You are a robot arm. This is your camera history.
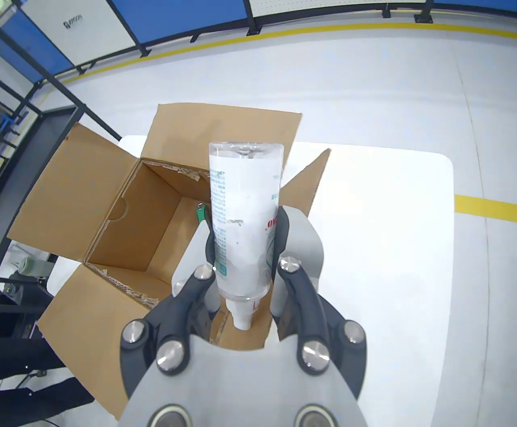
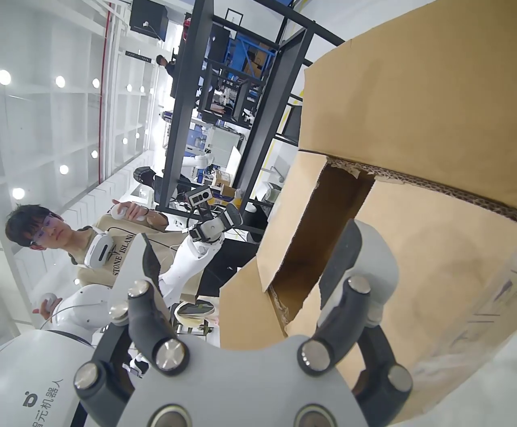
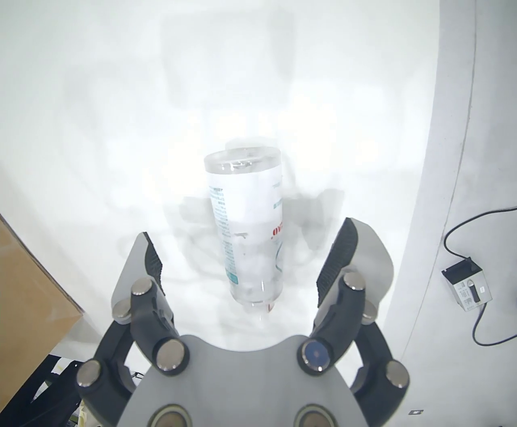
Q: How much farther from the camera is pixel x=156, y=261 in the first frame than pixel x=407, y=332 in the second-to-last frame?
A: 0.348 m
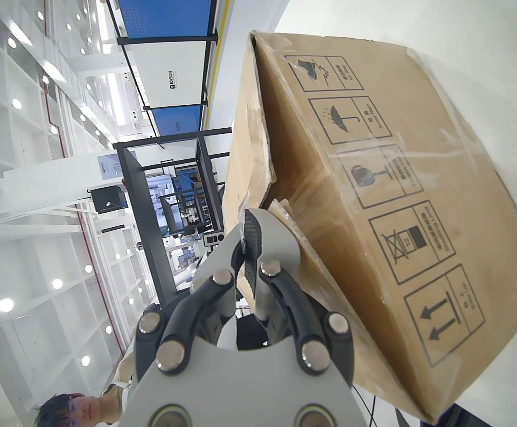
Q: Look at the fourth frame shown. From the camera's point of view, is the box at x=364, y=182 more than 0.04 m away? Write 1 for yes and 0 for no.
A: 1
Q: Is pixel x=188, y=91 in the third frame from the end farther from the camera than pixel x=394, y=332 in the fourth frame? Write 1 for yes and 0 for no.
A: 1
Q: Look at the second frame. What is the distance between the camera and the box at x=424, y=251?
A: Around 0.132 m
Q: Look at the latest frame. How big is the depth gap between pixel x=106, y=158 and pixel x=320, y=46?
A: Around 2.837 m
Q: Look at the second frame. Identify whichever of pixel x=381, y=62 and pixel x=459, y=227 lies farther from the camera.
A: Pixel x=381, y=62
